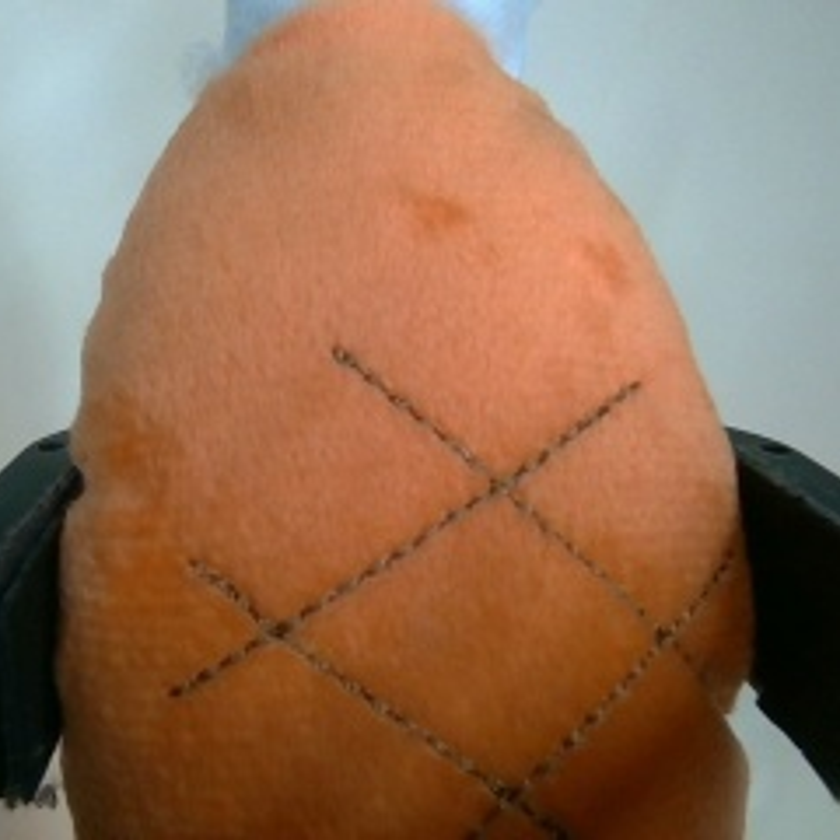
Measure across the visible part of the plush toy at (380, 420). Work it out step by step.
Actual span ≈ 6.4 cm
Opposite edges: (78, 420), (719, 420)
Apparent span = 719 - 78 = 641 px
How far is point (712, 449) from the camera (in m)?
0.076
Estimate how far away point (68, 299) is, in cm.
24.1
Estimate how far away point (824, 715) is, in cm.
7.3
